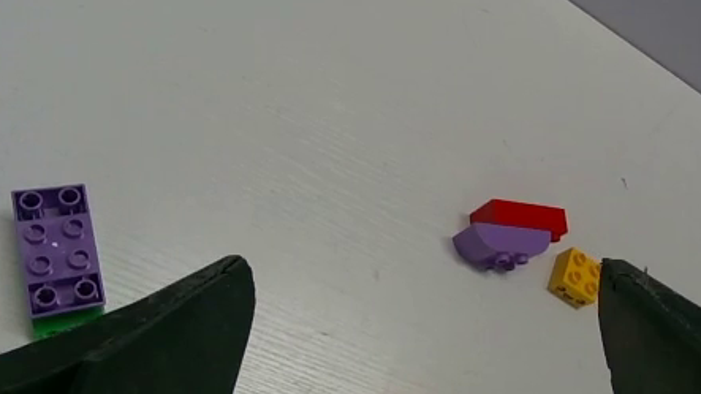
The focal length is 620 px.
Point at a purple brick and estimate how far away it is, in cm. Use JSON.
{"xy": [57, 252], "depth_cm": 29.5}
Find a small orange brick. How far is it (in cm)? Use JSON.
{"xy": [575, 276], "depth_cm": 45.8}
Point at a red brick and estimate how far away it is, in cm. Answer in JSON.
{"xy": [518, 215], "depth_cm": 43.5}
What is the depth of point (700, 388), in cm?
8.8
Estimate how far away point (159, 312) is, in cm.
10.5
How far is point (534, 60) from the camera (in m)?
0.553
